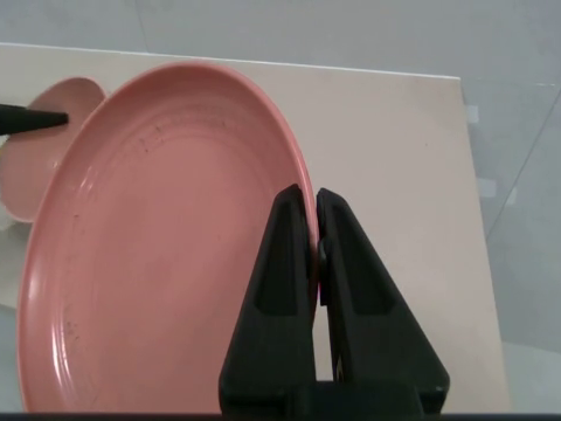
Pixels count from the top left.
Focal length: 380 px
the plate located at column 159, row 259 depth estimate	16.7 cm
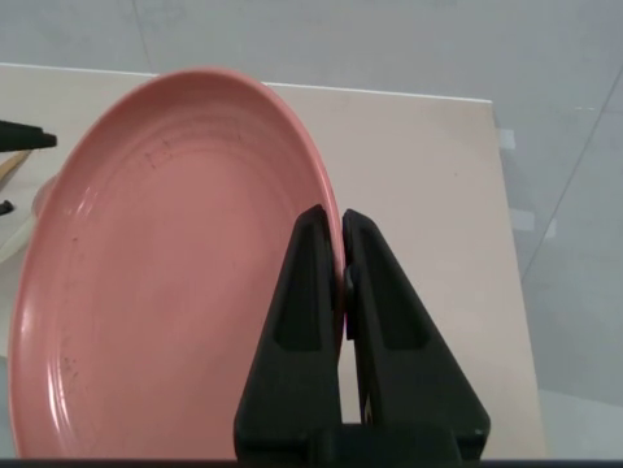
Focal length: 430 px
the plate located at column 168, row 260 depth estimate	17.4 cm
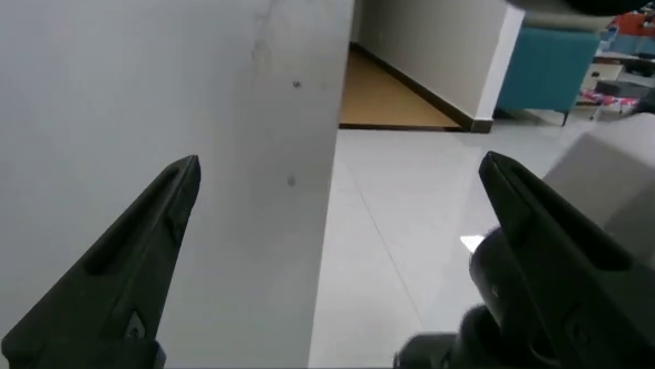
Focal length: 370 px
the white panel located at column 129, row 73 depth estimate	31.7 cm
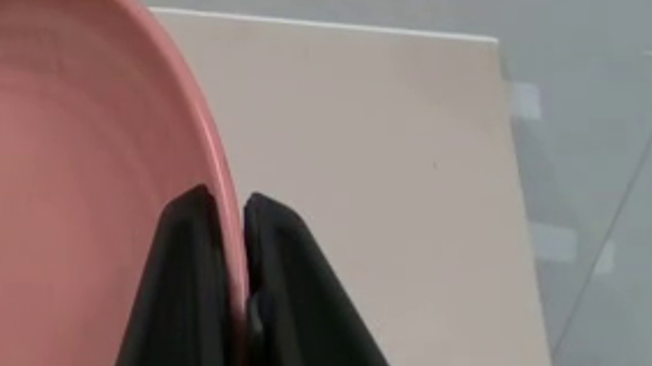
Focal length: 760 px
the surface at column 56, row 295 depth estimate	14.4 cm
